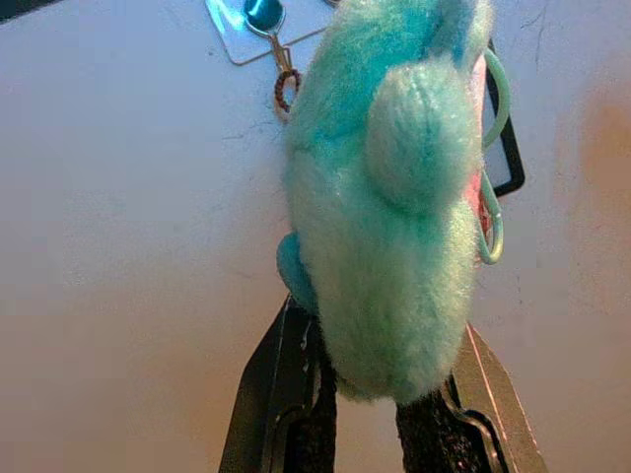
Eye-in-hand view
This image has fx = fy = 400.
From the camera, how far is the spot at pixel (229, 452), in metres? 0.063 metres
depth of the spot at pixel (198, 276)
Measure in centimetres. 25.3 centimetres
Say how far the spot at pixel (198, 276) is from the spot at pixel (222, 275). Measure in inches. 0.6 inches
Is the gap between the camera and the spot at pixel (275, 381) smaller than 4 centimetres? no
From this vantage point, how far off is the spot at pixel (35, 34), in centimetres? 19.5 centimetres
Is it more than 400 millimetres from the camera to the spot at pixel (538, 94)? no
